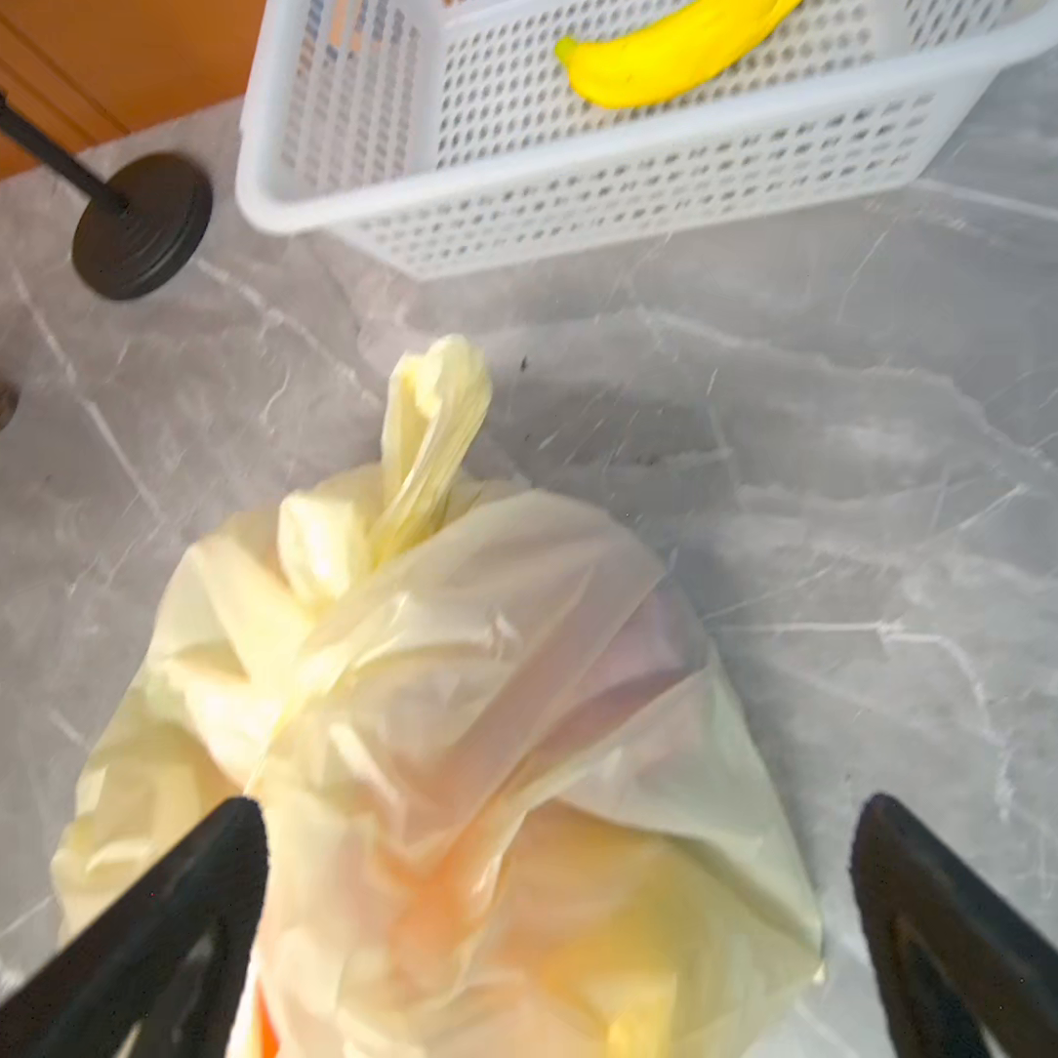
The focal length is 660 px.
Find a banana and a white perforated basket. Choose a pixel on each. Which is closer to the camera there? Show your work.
Banana: pixel (633, 71), depth ≈ 35.2 cm
White perforated basket: pixel (426, 141), depth ≈ 42.0 cm
Depths: 35.2 < 42.0
Answer: banana
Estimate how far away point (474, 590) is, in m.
0.19
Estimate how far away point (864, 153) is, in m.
0.28
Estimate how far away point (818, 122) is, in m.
0.25
